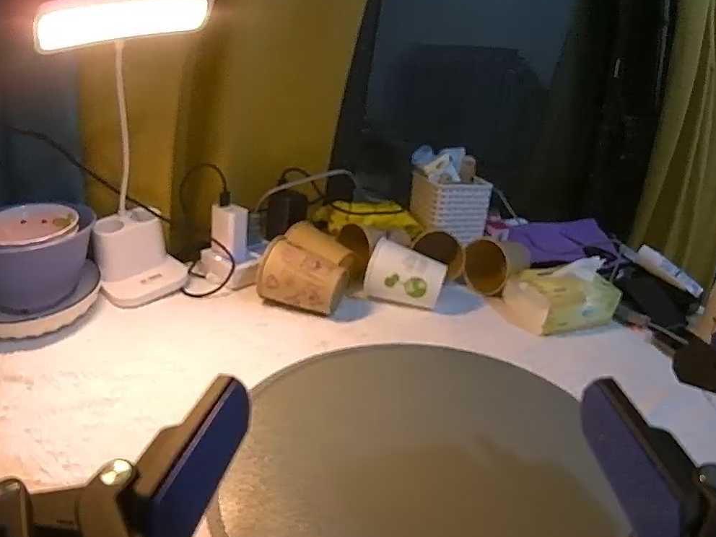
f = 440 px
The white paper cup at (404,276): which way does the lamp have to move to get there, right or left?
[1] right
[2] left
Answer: [1] right
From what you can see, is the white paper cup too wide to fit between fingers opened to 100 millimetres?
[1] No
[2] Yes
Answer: [1] No
